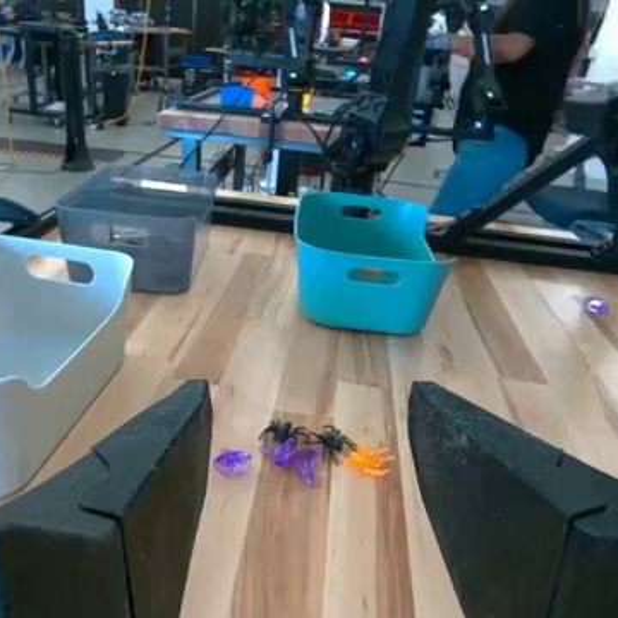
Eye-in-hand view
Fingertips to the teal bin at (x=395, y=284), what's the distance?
396 millimeters
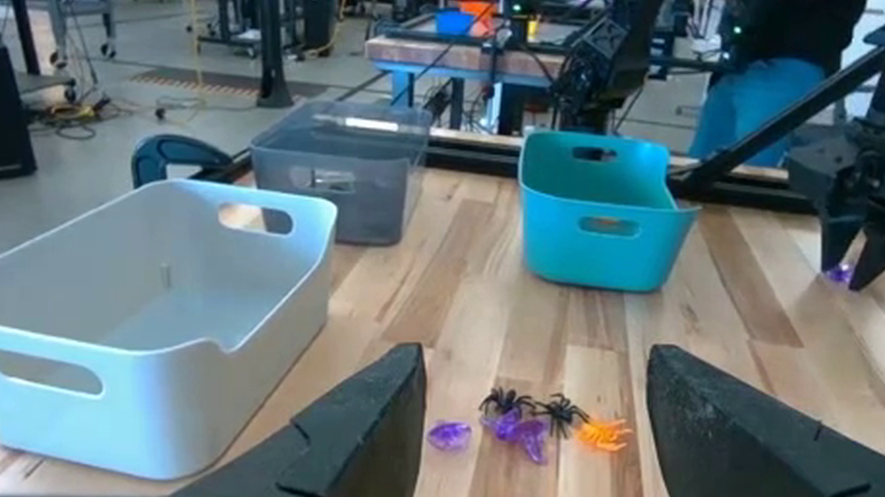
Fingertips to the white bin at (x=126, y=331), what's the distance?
384 millimeters
